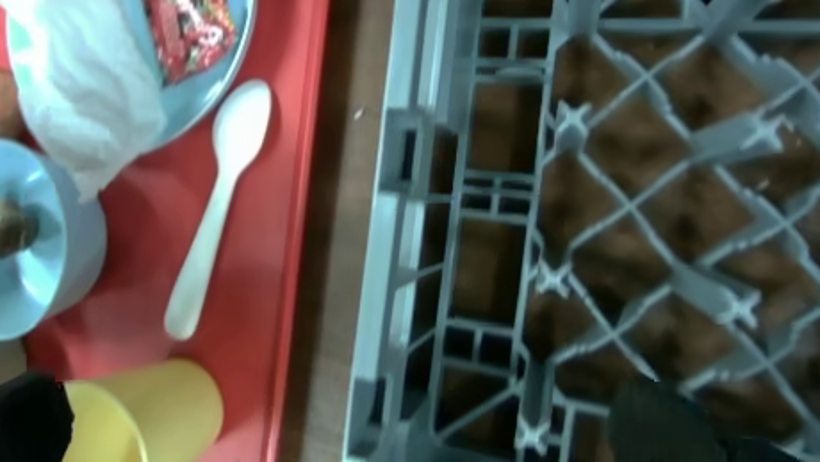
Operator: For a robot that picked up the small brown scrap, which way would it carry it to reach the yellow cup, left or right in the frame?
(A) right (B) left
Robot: A
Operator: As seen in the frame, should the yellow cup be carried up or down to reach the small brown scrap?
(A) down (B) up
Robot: B
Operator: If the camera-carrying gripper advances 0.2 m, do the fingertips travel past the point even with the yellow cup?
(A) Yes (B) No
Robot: A
